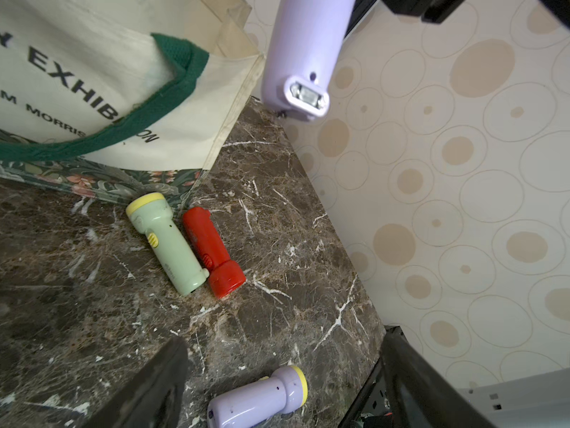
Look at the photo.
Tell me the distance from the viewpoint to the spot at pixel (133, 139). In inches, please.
Estimated at 8.4 in.
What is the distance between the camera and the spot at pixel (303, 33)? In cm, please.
That's 11.2 cm.
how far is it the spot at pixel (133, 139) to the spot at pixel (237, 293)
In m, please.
Somewhere around 0.232 m.
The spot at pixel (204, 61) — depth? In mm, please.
It's roughly 160 mm from the lens.
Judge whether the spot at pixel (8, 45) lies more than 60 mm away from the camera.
yes
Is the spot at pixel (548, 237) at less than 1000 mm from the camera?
yes
